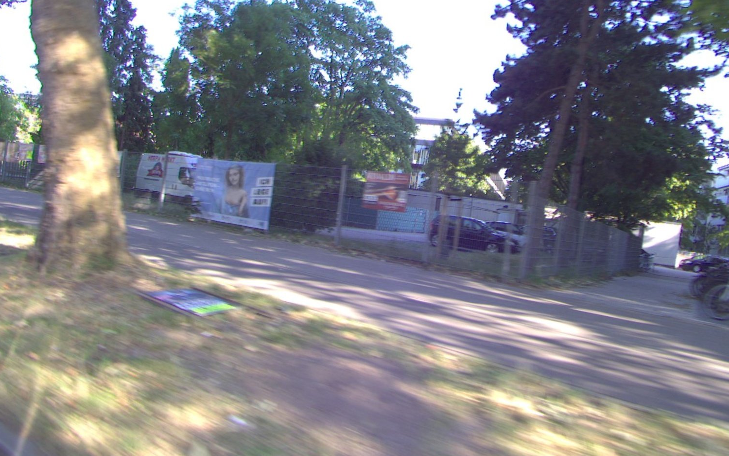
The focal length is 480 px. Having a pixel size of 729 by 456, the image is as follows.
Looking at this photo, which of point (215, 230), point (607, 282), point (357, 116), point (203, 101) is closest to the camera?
point (215, 230)

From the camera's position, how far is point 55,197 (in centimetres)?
548

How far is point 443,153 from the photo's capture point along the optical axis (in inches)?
447

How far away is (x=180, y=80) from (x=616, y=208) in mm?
20227

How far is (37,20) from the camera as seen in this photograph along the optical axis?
537cm

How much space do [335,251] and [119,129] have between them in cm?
2562

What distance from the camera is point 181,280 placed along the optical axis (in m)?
5.92

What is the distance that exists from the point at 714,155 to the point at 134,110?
3473 centimetres

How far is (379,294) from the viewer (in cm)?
684

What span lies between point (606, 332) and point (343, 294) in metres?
3.44

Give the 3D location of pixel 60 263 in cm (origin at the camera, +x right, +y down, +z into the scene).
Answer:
(-314, 36, 528)

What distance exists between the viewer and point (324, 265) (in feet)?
29.5

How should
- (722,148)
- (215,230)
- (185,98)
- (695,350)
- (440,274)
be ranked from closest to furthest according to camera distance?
(695,350) → (440,274) → (215,230) → (185,98) → (722,148)

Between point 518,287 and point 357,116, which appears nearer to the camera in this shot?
point 518,287

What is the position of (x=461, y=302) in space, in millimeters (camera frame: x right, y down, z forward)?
(1412, 1040, 6852)

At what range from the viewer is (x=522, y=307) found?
701cm

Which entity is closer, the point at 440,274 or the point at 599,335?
the point at 599,335

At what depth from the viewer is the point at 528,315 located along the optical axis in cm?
647

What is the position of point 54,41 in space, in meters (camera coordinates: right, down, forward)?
(-3.28, -1.91, 5.40)

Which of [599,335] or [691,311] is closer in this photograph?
[599,335]

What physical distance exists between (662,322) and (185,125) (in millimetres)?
17408

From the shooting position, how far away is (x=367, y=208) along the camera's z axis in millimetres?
11251

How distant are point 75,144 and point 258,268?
3.24 m
